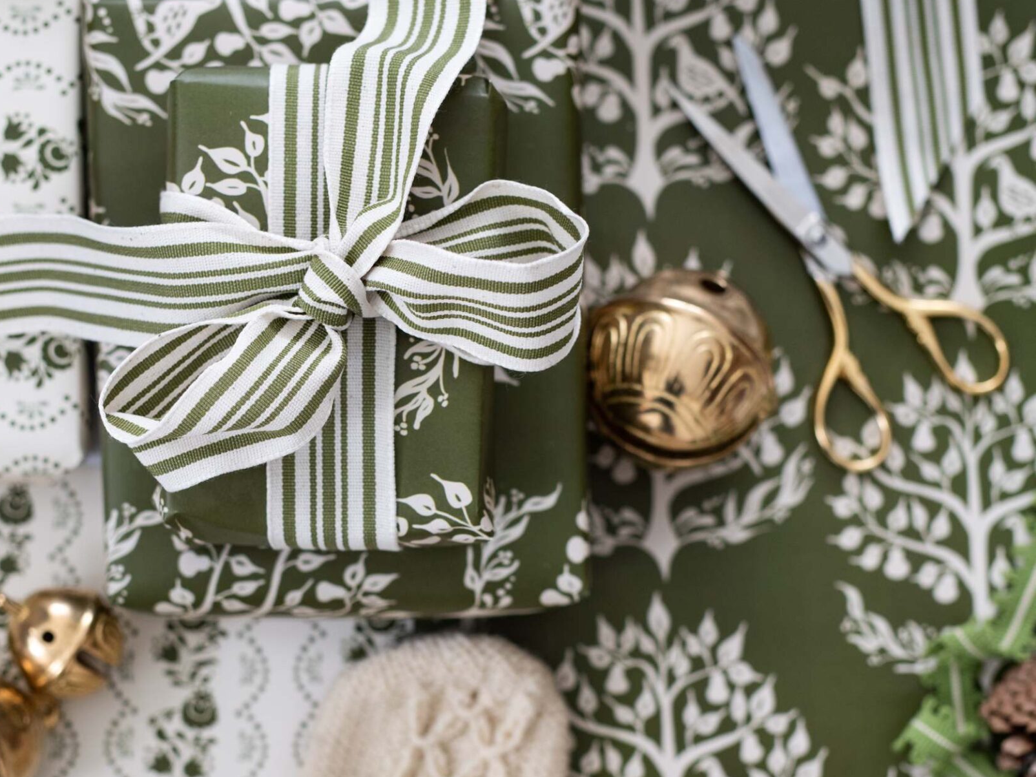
- the gold-handled scissors or the striped green and white ribbon at (319, 245) nearer to camera
A. the striped green and white ribbon
B. the gold-handled scissors
- A. the striped green and white ribbon
- need distance the green wrapped gift box at (520, 407) to the gold-handled scissors at (834, 265)
A. 11.3 centimeters
B. 20.0 centimeters
C. 35.5 centimeters
- A. 11.3 centimeters
- Say the depth of the green wrapped gift box at (520, 407).
A. 224.6 centimeters
B. 117.5 centimeters
C. 61.4 centimeters
- C. 61.4 centimeters
- Camera-to-spot at (163, 652) range?
A. 137.1 centimeters
B. 66.8 centimeters
C. 95.7 centimeters
D. 46.6 centimeters
- B. 66.8 centimeters
